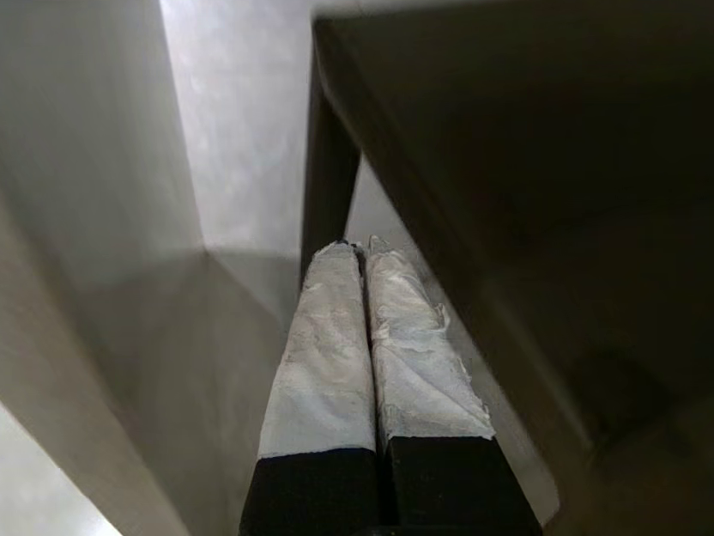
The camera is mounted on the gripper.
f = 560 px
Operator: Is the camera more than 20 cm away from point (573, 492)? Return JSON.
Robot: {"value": true}
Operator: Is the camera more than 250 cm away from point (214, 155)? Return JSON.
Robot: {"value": false}
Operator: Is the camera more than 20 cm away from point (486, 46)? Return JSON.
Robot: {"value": true}
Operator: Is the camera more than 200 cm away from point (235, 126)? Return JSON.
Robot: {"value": false}
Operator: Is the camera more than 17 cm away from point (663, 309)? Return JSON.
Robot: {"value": true}
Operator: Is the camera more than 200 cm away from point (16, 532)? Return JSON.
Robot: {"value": false}
